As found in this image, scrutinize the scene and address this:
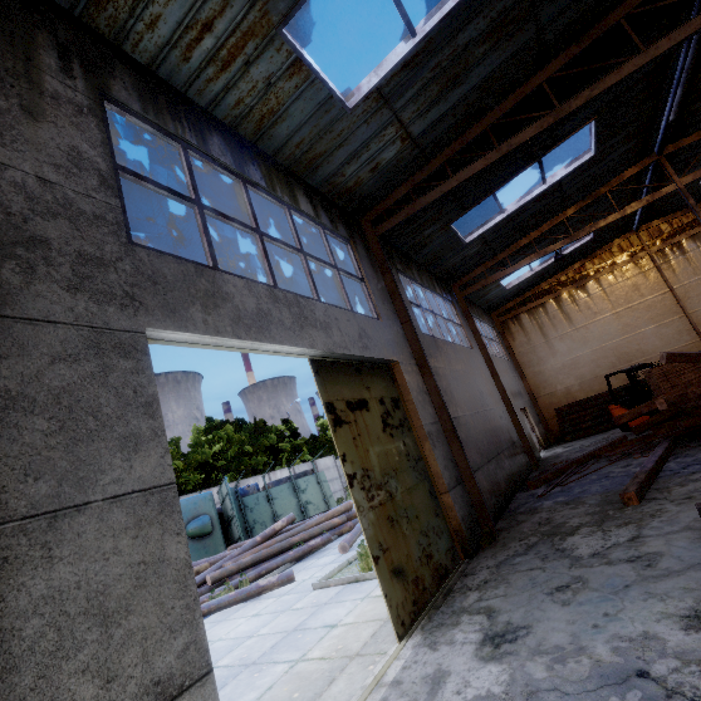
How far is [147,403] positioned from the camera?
129 inches

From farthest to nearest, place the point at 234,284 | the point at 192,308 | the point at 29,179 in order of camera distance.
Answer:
the point at 234,284 → the point at 192,308 → the point at 29,179

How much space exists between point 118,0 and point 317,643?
896cm

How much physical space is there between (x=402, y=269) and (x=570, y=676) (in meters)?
9.76

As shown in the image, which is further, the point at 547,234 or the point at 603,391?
the point at 603,391

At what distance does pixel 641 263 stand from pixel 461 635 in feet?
73.0

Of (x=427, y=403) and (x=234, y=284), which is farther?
(x=427, y=403)

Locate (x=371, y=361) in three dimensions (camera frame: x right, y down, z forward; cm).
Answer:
(39, 21, 764)

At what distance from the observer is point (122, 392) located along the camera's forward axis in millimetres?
3133

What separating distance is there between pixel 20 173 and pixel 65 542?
113 inches

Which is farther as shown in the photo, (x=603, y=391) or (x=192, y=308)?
(x=603, y=391)

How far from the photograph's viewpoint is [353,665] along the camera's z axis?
201 inches

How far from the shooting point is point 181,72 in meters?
5.54

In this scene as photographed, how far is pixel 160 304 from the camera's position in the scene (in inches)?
150

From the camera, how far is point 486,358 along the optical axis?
16253mm

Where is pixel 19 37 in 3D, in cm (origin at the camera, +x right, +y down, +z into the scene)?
(-316, -298, 375)

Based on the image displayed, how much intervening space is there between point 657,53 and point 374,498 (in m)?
9.28

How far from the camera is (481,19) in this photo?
677 centimetres

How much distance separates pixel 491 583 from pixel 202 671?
15.0 ft

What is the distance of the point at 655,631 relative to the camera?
3673 millimetres

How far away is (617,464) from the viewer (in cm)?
1113

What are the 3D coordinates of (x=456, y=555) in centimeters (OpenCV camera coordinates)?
(191, 371, 730)

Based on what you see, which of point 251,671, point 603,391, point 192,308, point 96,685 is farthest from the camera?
point 603,391
